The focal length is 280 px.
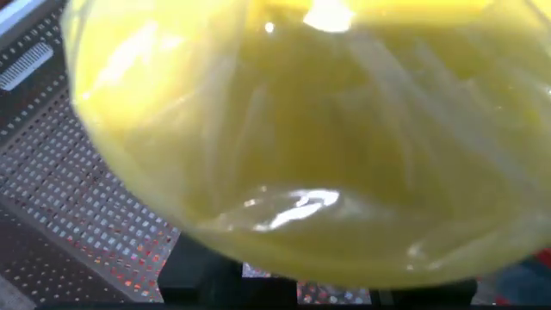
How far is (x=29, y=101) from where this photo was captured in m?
0.328
